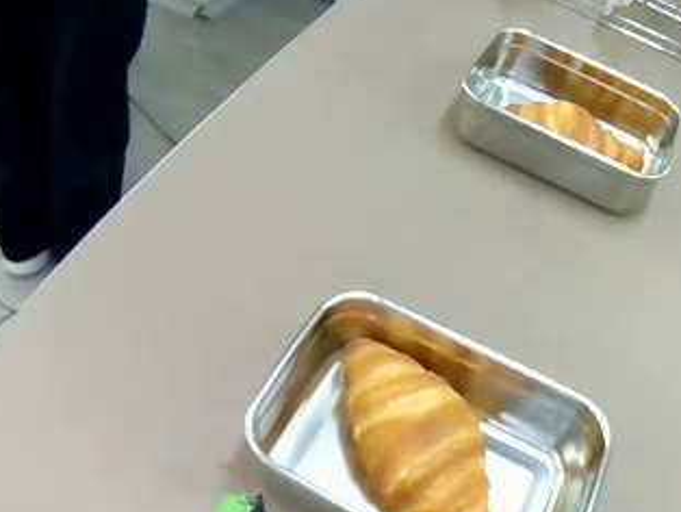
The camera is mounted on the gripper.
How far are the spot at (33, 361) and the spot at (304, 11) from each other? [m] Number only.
2.054
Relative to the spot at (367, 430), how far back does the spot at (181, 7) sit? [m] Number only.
1.851
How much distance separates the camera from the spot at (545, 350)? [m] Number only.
0.524
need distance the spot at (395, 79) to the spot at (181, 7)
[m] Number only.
1.780
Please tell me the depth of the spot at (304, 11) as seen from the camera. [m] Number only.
2.353
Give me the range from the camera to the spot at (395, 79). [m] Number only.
0.693
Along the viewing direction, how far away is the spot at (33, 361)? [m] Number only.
0.467
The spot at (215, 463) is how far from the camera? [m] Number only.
0.442
